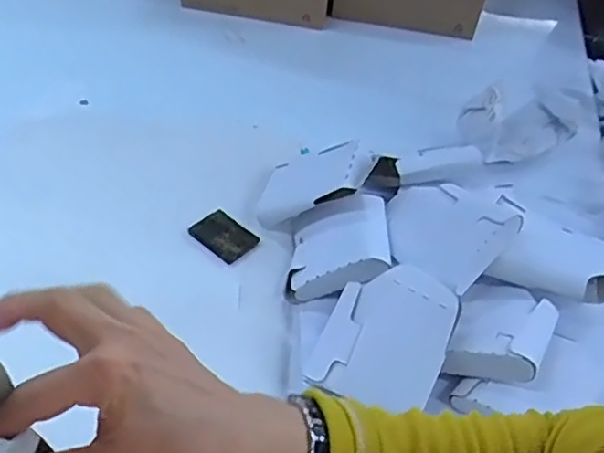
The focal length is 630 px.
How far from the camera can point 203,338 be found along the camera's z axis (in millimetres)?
647

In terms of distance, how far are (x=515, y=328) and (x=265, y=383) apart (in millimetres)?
250

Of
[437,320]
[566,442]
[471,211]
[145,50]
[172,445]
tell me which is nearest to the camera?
[172,445]

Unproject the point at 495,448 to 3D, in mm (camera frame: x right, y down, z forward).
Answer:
(103, 119, 337)

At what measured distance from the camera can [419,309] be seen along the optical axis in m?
0.60

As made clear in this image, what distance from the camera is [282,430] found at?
299 millimetres

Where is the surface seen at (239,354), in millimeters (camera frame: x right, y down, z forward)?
(-63, 129, 637)

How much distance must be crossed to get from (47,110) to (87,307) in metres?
0.68

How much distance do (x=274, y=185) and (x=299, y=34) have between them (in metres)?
0.37

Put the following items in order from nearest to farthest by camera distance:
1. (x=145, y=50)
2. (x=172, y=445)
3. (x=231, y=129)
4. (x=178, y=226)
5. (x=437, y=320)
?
1. (x=172, y=445)
2. (x=437, y=320)
3. (x=178, y=226)
4. (x=231, y=129)
5. (x=145, y=50)

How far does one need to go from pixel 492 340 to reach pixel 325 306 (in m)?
0.18

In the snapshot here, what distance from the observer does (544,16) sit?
1155 mm

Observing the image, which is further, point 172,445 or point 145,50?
point 145,50

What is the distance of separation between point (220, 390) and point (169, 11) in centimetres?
89.1

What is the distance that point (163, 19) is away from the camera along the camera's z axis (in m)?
1.05

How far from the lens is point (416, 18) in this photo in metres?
1.10

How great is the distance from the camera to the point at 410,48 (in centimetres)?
105.3

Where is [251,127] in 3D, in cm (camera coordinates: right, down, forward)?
(-6.9, -13.7, 87.3)

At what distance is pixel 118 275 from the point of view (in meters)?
0.67

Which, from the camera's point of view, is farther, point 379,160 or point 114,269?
point 379,160

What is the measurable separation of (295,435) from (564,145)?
0.73 meters

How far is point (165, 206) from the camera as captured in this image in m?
0.75

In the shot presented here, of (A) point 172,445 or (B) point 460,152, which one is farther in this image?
(B) point 460,152
